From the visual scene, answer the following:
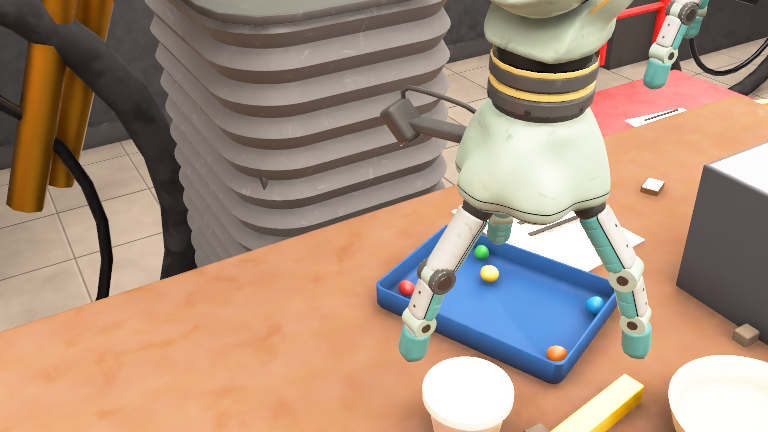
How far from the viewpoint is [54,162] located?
4.148 feet

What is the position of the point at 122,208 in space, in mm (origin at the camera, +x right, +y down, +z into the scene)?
(-863, -25, 2427)

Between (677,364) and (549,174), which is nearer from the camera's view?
(549,174)

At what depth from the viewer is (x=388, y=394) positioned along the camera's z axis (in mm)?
633

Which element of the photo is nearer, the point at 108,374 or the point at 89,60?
the point at 108,374

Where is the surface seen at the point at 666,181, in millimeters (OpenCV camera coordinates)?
(358, -44, 933)

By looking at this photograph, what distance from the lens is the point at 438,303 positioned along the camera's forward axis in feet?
1.478

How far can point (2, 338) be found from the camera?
707 millimetres

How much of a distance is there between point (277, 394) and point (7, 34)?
2.347 meters

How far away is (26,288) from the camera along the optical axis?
2.068 meters

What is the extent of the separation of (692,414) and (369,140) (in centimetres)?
47.6

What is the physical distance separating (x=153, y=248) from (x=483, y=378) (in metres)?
1.820

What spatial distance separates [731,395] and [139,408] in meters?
0.494

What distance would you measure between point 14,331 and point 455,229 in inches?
19.71

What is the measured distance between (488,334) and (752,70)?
3.195 meters

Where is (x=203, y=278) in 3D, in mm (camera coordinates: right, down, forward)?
(-192, 66, 781)

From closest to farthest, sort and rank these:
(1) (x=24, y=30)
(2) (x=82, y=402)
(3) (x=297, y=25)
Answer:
(2) (x=82, y=402), (3) (x=297, y=25), (1) (x=24, y=30)

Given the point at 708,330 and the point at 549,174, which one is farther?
the point at 708,330

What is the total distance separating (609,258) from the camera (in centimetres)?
43.9

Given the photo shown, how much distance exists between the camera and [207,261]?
117.8cm

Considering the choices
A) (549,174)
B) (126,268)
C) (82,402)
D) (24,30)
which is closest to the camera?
(549,174)

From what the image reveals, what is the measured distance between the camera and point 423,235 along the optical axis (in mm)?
841

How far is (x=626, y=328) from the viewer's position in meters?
0.461
